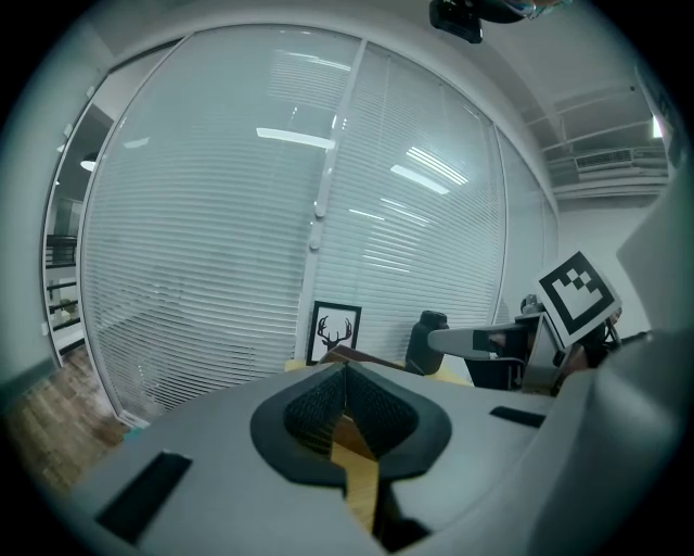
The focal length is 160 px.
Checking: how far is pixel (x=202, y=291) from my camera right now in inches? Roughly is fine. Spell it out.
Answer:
Sixteen inches
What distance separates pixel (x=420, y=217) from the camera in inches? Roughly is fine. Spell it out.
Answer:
Twenty-four inches
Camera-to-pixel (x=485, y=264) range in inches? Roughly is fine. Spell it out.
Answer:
Thirty inches
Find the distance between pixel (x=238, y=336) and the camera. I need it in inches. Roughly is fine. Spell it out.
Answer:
Eighteen inches
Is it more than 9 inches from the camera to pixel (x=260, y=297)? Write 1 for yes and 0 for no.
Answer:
1
